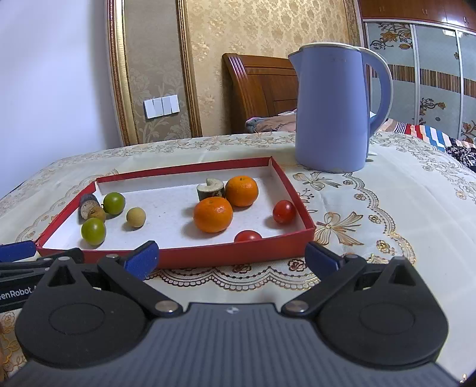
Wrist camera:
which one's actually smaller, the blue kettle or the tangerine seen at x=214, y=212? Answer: The tangerine.
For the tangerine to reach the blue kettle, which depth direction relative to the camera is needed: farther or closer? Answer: Farther.
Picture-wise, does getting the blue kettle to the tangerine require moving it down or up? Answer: Down.
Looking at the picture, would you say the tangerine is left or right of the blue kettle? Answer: Left.
